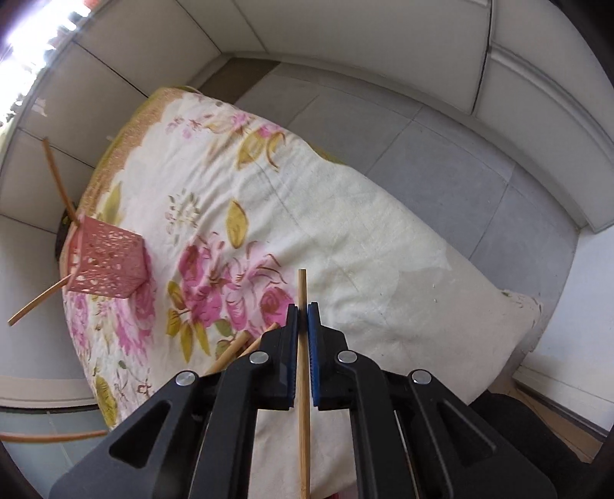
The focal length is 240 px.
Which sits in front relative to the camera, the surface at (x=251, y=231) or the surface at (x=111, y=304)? surface at (x=251, y=231)
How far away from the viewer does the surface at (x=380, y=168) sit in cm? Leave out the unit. 51
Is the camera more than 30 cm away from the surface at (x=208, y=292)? nope
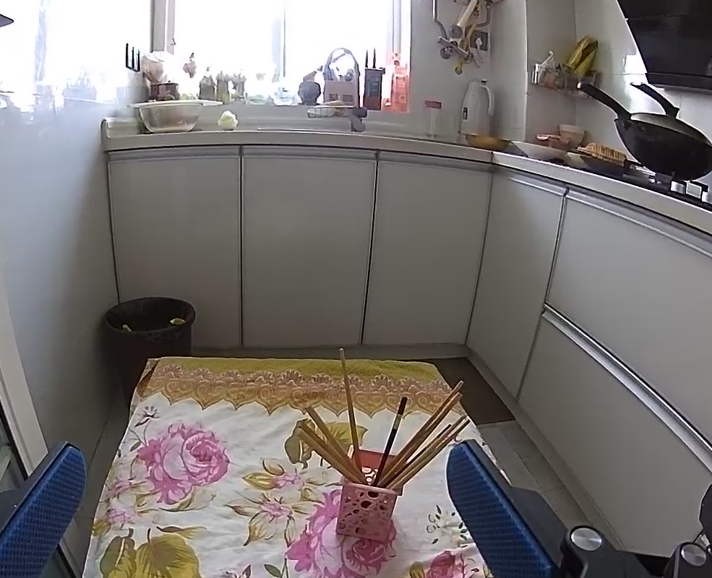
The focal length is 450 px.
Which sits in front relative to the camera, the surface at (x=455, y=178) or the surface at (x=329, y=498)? surface at (x=329, y=498)
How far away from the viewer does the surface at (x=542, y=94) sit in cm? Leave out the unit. 158
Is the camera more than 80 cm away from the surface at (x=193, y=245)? yep
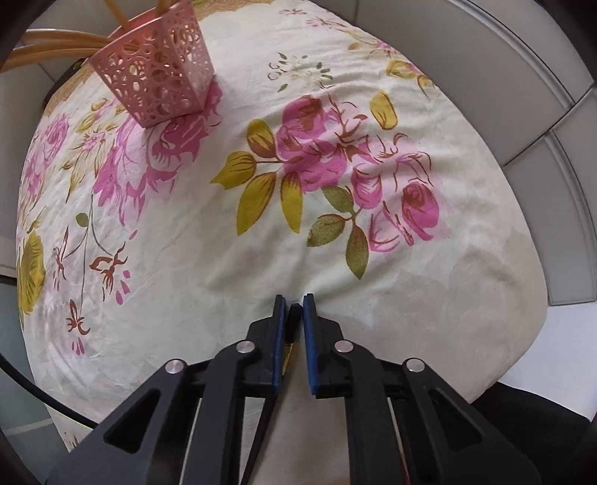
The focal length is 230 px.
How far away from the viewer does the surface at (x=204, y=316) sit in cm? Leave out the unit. 13
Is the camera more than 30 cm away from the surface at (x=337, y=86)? nope
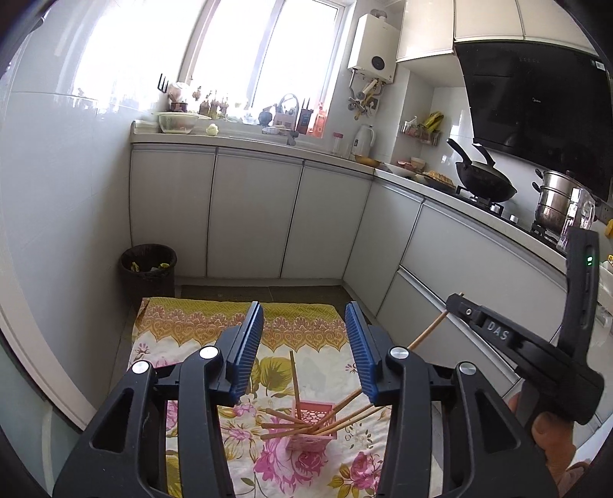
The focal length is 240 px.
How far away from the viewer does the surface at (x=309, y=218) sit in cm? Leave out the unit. 119
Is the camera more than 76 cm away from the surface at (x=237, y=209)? yep
